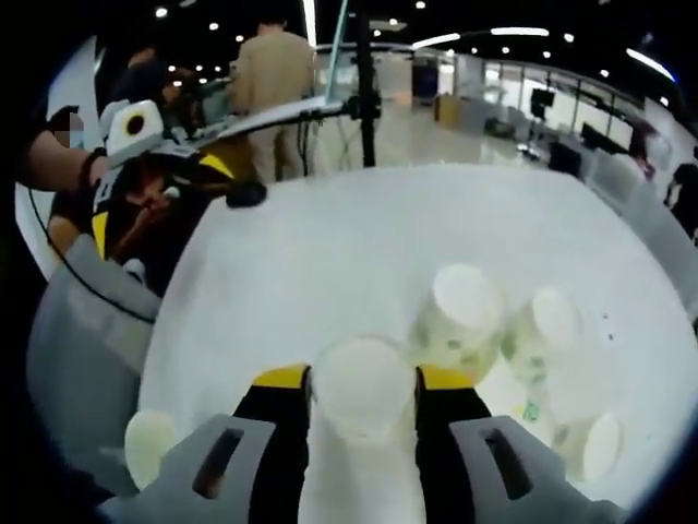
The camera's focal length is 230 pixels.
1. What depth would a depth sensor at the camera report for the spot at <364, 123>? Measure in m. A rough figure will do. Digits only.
0.52
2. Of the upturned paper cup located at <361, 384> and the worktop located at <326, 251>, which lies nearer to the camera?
upturned paper cup
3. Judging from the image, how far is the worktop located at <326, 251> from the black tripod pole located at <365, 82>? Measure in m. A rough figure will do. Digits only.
0.47
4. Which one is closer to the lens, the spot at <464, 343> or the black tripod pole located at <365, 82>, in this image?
spot at <464, 343>
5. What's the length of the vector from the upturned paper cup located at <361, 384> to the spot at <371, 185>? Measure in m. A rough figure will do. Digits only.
0.40
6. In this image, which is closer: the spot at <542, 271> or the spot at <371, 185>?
spot at <542, 271>
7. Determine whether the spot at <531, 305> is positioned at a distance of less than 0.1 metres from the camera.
no
